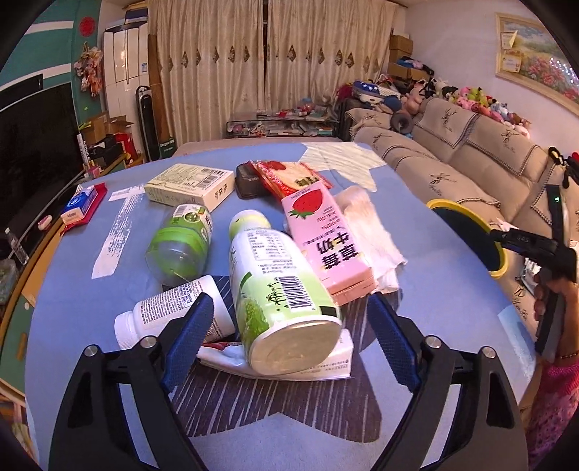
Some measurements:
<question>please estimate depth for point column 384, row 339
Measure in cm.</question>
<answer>About 8 centimeters.</answer>
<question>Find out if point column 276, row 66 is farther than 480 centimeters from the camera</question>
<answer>Nope.</answer>
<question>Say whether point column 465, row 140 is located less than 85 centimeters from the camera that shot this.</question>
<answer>Nope.</answer>
